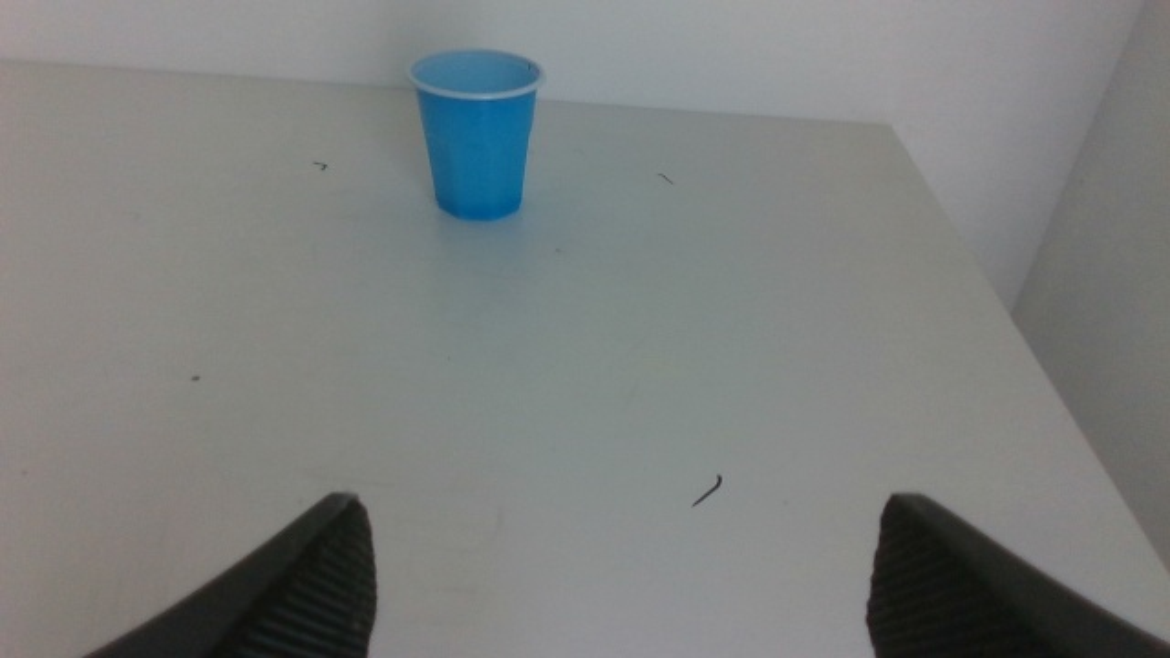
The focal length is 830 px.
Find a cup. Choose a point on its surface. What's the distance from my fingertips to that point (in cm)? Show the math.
Where the fingertips would meet: at (631, 547), depth: about 11.9 cm
Cup: at (468, 143), depth: about 44.5 cm
Forward = object depth - fingertip depth = 44.5 - 11.9 = 32.6 cm
Right of the fingertips: about -6.9 cm
Down from the fingertips: about -13.0 cm
Total distance = sqrt(forward^2 + right^2 + down^2) = sqrt(32.6^2 + (-6.9)^2 + (-13.0)^2) = 35.8 cm
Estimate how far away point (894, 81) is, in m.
0.616
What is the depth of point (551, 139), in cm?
56.8
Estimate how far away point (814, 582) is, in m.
0.286
